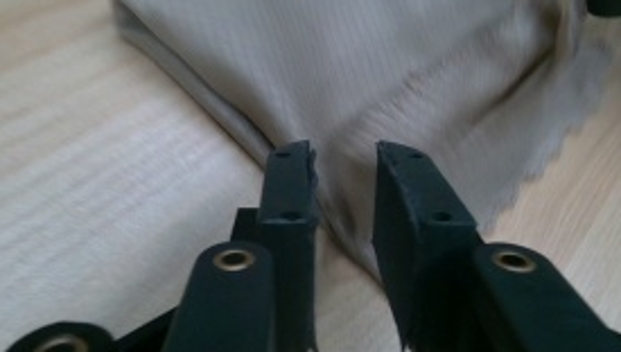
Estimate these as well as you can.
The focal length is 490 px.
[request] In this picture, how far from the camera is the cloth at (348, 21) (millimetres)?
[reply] 155 mm
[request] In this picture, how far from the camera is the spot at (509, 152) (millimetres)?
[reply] 154 mm
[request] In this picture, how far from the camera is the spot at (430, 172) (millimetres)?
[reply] 86 mm
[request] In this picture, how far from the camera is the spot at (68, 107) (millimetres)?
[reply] 130 mm
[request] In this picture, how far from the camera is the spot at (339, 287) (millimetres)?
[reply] 125 mm
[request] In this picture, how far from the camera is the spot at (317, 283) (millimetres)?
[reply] 124 mm
